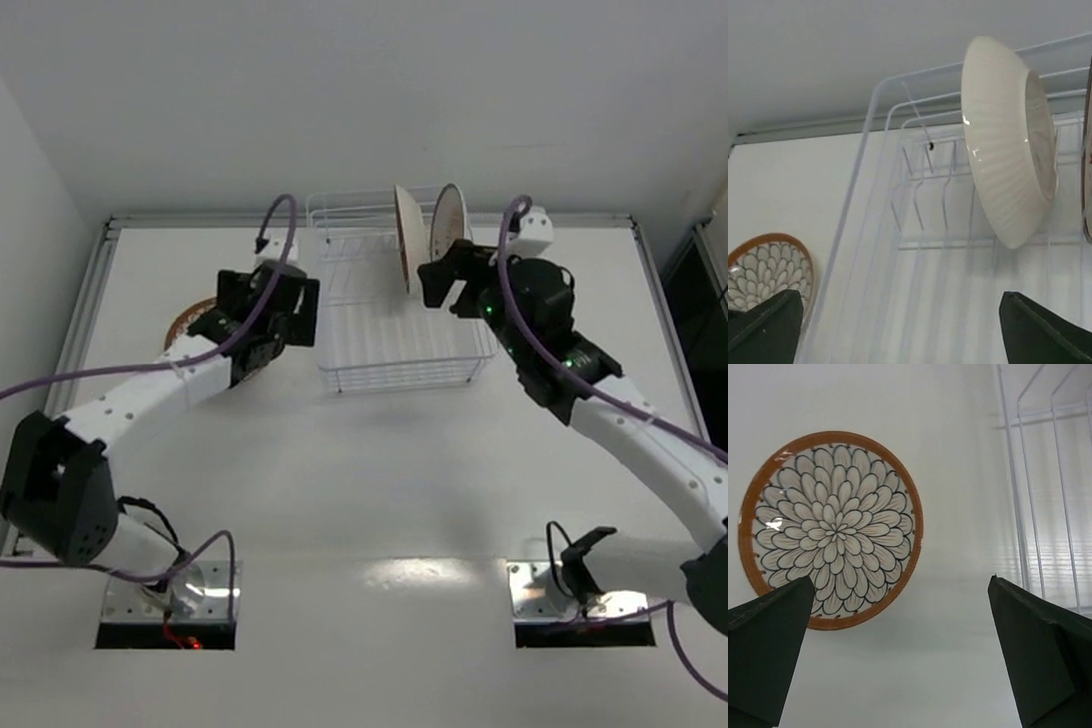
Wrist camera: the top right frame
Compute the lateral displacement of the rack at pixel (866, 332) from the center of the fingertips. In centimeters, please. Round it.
4 cm left.
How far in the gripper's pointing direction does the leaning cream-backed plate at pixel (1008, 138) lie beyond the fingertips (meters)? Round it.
0.20 m.
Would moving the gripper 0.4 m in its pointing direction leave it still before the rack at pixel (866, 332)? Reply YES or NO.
NO.
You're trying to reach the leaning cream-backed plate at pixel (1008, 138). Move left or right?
Right.
